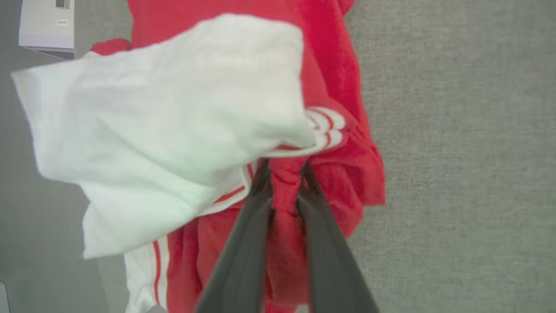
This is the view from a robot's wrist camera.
Query: The surface at column 478, row 284 further away than the surface at column 86, row 36? Return a boolean.
Result: False
Query: What depth would a depth sensor at the camera report for the surface at column 414, row 62 (centimetres)?
Result: Depth: 10.9 cm.
Query: The surface at column 414, row 62 to the surface at column 86, row 36, how far (centimetres)?
Result: Best guess: 24.5 cm.
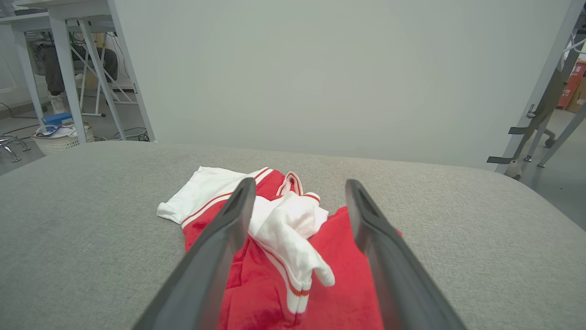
Query: The surface at column 180, row 244 further away than the surface at column 427, row 167? Return a boolean.
Result: False
Query: What depth would a depth sensor at the camera report for the surface at column 41, row 203 (centimetres)?
Result: Depth: 33.0 cm.
Query: The surface at column 180, row 244 to the surface at column 286, row 76, how far (centimetres)?
Result: Best guess: 53.3 cm.
